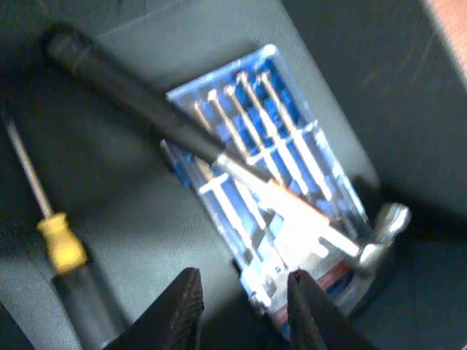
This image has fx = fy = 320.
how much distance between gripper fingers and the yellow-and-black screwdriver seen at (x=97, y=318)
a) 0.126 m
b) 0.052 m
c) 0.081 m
c
